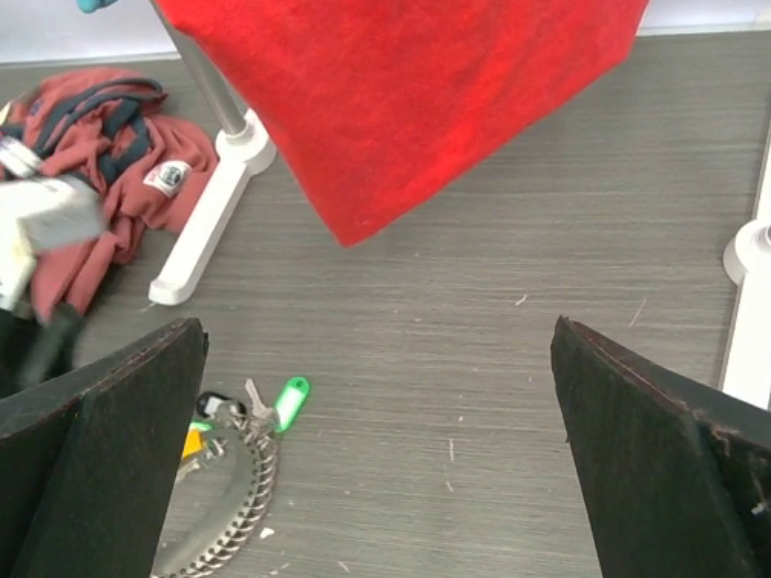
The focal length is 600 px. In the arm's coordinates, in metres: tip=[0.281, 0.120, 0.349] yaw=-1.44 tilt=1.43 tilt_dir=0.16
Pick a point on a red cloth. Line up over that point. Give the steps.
Red cloth: at (397, 25)
Spot straight below the gripper: (466, 525)
Offset right in the image ≈ -0.002 m
Offset up in the image ≈ 0.191 m
Image right, in the arm's axes = (cos(yaw), sin(yaw)) = (cos(-1.44), sin(-1.44)) = (0.130, -0.991)
Image up, in the arm's axes = (-sin(yaw), cos(yaw)) = (0.991, 0.130)
Move = offset right * image right + offset up * image up = -0.002 * (0.130, -0.991) + 0.191 * (0.991, 0.130) = (0.189, 0.027) m
New position = tip + move = (0.281, 0.120) + (0.189, 0.027) = (0.470, 0.147) m
Length of the move = sqrt(0.189^2 + 0.027^2) = 0.191 m
Lined up to begin with (within 0.02 m)? 0.191 >= 0.02, so no
